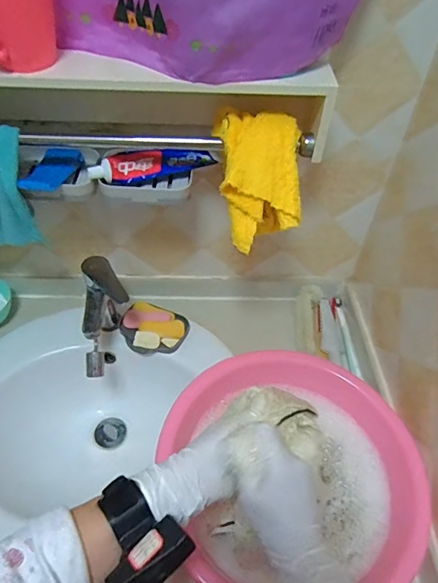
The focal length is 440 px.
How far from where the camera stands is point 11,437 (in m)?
0.757

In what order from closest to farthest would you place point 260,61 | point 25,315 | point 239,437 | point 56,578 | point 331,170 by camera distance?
point 56,578 < point 239,437 < point 260,61 < point 331,170 < point 25,315

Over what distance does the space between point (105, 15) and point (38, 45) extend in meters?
0.090

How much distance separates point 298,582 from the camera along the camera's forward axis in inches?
13.82

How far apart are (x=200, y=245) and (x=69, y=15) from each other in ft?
1.326

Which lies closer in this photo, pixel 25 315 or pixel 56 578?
pixel 56 578

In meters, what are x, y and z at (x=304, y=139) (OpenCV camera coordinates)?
(0.108, -0.193, 0.561)

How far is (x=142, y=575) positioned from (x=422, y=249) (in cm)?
50.8

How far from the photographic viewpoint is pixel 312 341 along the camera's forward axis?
31.02 inches

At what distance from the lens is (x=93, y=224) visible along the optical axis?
765 mm

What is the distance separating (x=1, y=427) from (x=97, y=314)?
0.262m

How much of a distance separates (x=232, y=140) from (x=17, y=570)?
473 mm

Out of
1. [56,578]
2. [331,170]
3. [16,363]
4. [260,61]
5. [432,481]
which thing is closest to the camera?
[56,578]

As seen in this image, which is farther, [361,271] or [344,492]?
[361,271]

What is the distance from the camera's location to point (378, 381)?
73.2 cm

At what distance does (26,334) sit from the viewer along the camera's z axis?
81.2cm

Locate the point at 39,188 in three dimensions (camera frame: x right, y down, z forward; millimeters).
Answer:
(-233, -134, 574)

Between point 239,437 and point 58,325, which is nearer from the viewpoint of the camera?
point 239,437

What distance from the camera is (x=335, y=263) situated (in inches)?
33.67

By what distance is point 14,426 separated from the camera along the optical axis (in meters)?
0.762

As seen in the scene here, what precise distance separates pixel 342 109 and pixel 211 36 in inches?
9.65

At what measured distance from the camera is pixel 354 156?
66.4cm

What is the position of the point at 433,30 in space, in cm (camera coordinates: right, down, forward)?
(26.6, -32.4, 54.6)
